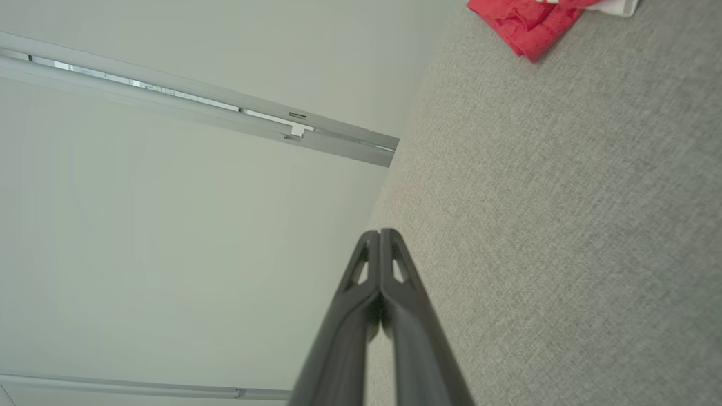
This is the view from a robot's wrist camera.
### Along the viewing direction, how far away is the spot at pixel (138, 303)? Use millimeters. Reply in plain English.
Looking through the camera, the spot at pixel (138, 303) is about 920 mm away.

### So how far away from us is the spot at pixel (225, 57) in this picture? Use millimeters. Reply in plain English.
The spot at pixel (225, 57) sits 644 mm from the camera.

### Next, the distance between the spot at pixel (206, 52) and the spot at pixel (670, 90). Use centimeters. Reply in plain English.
The Euclidean distance from the spot at pixel (206, 52) to the spot at pixel (670, 90) measures 68.9 cm.

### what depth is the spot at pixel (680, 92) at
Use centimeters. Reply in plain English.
From the viewpoint of this photo, the spot at pixel (680, 92) is 12.4 cm away.

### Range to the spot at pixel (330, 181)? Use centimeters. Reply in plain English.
Measured from the camera, the spot at pixel (330, 181) is 80.4 cm away.

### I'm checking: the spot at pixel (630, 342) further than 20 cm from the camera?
No.

